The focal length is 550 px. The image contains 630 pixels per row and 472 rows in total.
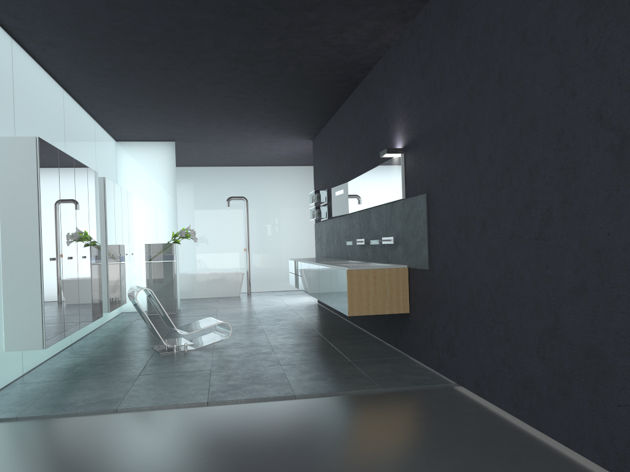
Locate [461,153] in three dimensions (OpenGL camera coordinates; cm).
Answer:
(131, 85, -489)

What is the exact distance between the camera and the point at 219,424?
167 inches

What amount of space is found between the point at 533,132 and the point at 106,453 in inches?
144

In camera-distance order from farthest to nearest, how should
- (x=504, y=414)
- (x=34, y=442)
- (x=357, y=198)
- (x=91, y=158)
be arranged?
(x=91, y=158) > (x=357, y=198) > (x=504, y=414) > (x=34, y=442)

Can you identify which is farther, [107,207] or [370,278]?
[107,207]

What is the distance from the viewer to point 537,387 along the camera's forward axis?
3.80 m

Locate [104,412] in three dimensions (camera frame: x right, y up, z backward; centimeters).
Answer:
(-180, -140, -466)

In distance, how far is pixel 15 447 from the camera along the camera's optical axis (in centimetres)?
389

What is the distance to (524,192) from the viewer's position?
3.89m

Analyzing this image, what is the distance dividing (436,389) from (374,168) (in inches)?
137

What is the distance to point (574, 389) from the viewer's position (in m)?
3.39

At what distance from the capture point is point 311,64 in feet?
24.0

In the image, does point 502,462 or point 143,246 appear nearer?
point 502,462

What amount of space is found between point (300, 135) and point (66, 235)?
21.4ft

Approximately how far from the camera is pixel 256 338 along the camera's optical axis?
8031mm

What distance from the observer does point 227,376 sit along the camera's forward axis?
5.74m

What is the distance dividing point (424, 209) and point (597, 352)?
2.81 m

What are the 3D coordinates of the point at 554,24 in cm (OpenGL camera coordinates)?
(153, 143, -348)

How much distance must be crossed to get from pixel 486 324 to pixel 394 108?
3233 mm

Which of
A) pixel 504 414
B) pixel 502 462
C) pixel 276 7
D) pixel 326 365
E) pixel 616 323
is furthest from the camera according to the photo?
pixel 326 365

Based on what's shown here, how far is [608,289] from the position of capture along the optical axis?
3071mm

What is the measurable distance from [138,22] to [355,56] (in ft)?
8.89

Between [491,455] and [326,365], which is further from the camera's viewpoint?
[326,365]
